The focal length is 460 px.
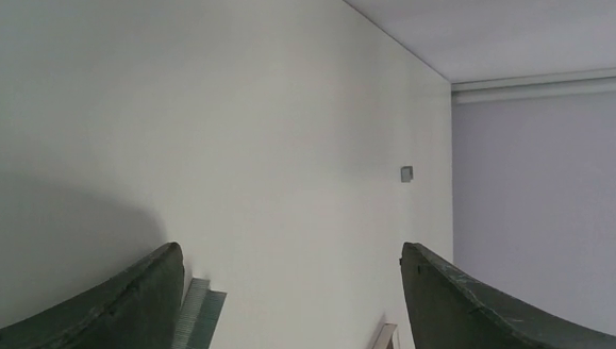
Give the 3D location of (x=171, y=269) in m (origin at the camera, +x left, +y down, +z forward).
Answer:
(0.039, 0.027, 0.130)

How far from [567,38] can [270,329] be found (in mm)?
396

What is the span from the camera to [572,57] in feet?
1.725

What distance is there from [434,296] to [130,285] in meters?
0.072

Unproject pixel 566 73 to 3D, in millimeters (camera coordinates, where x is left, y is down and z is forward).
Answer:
(-343, -133, 621)

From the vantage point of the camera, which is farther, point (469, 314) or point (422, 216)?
point (422, 216)

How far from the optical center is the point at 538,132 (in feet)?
2.174

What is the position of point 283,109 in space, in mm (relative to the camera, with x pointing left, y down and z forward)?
(12, -31, 222)

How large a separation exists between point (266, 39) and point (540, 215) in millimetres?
591

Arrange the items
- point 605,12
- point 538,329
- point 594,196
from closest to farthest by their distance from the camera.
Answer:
point 538,329 < point 605,12 < point 594,196

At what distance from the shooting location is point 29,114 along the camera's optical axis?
0.358 ft

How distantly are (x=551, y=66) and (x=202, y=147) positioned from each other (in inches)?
21.57

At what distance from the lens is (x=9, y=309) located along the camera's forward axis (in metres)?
0.102

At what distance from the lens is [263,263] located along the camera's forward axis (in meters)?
0.203

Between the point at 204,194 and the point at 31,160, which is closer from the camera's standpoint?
the point at 31,160

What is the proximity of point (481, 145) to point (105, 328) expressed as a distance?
26.91 inches

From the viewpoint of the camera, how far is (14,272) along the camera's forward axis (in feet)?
0.341

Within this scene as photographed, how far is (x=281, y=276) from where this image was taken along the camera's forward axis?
0.217m

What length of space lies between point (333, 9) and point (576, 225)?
543mm

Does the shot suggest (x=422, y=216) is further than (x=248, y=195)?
Yes

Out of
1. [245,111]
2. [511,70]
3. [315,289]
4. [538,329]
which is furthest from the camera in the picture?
[511,70]

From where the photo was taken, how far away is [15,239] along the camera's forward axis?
0.342ft

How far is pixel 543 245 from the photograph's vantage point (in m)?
0.668
